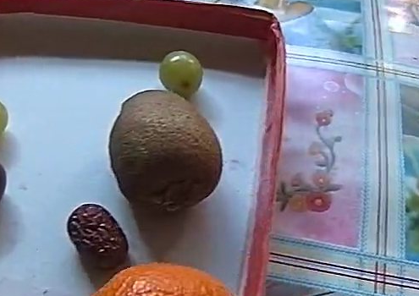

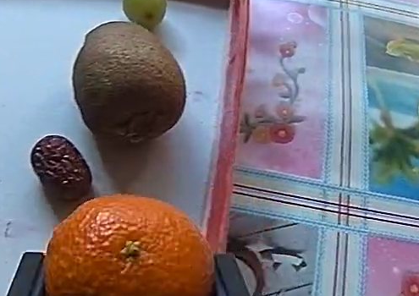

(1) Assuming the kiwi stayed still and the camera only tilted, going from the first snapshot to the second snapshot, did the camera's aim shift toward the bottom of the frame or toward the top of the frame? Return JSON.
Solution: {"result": "toward the bottom of the frame"}
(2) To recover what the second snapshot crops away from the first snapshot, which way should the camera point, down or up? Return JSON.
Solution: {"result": "up"}
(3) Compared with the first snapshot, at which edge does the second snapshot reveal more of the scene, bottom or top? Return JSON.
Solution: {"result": "bottom"}
